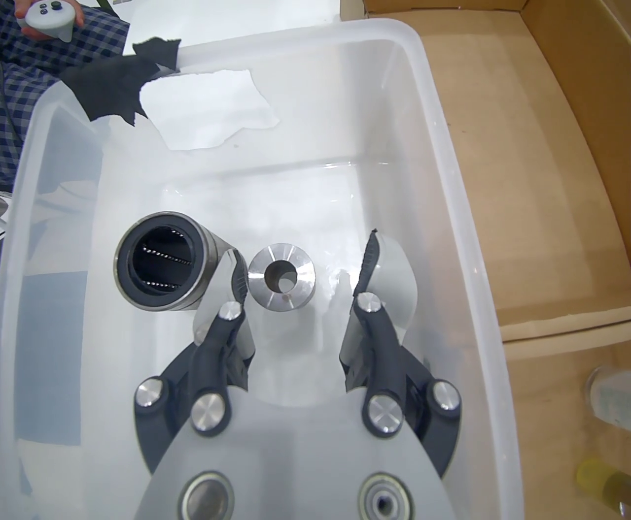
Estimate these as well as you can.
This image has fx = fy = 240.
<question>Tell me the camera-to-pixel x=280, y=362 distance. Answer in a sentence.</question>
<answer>The range from the camera to pixel x=280, y=362 is 6.7 inches.</answer>
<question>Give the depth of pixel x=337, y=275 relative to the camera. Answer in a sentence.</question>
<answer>Pixel x=337, y=275 has a depth from the camera of 7.1 inches.</answer>
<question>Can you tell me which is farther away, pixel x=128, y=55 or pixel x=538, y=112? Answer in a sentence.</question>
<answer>As for pixel x=128, y=55 and pixel x=538, y=112, the farther away is pixel x=538, y=112.</answer>
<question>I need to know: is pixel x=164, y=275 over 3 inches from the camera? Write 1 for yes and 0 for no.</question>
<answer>1</answer>
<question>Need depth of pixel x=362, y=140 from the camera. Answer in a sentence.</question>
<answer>In this image, the depth of pixel x=362, y=140 is roughly 6.9 inches.</answer>
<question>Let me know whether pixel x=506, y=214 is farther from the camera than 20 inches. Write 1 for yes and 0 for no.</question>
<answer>0</answer>
